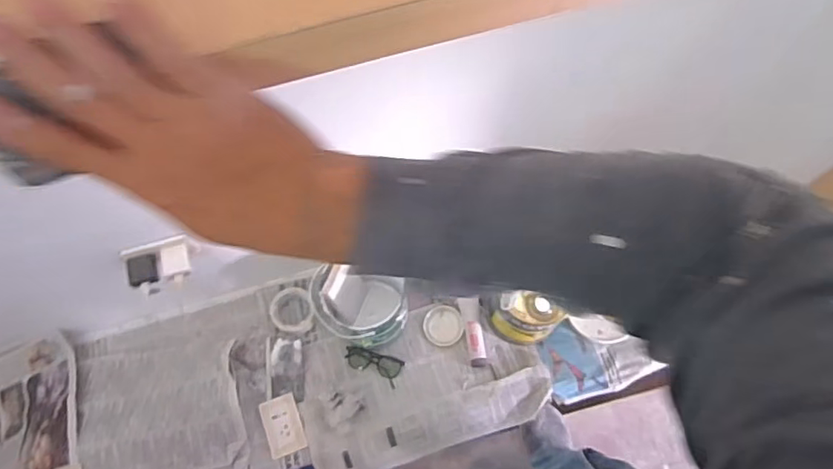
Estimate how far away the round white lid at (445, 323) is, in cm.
135.0
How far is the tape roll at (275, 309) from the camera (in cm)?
133.2
